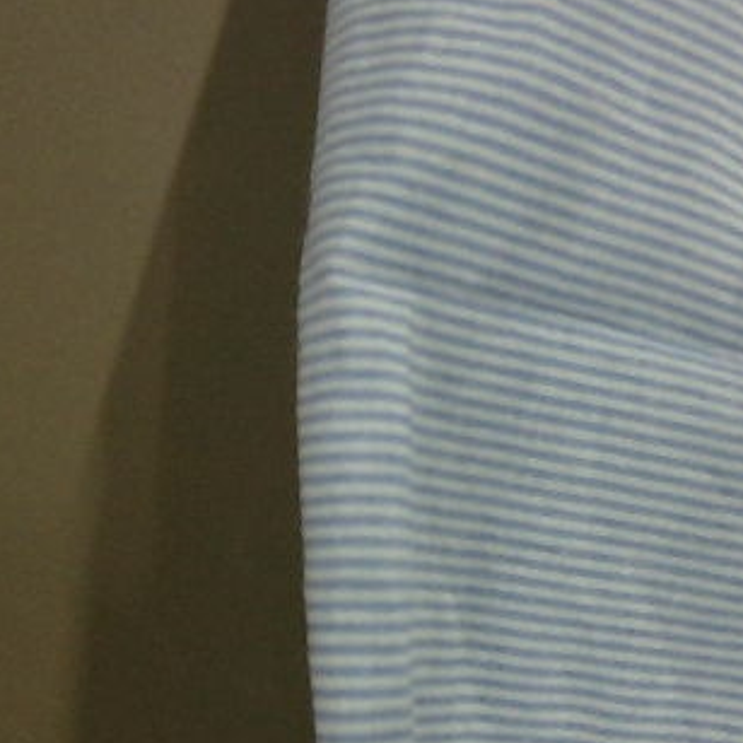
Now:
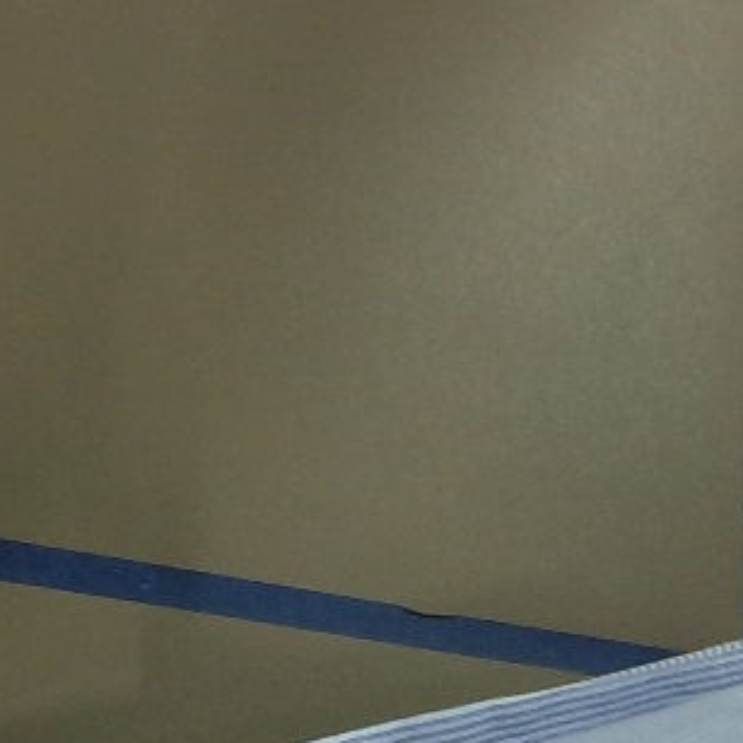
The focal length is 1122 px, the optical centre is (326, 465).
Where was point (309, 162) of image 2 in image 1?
out of view
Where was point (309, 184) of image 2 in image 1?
out of view
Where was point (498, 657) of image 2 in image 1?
out of view
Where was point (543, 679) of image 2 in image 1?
out of view
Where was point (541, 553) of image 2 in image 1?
out of view
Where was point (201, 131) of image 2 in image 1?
out of view
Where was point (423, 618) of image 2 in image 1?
out of view
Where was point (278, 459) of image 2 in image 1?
out of view
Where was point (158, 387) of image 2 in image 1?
out of view
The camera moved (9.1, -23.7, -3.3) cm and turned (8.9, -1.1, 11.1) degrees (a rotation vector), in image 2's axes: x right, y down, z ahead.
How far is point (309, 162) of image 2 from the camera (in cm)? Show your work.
Match in image 1: out of view, so can't triangulate
Depth ~ 30.7 cm
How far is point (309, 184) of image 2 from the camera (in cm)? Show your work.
Match in image 1: out of view, so can't triangulate
Depth ~ 30.6 cm
